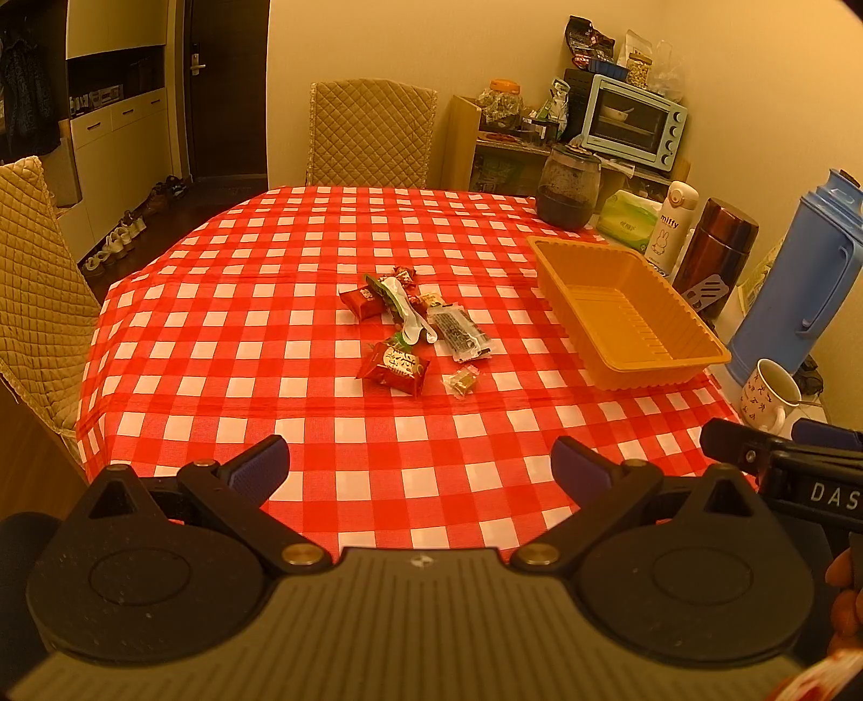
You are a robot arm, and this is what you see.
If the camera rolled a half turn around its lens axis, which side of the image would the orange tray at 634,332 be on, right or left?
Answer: left
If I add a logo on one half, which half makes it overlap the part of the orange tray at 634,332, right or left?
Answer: right
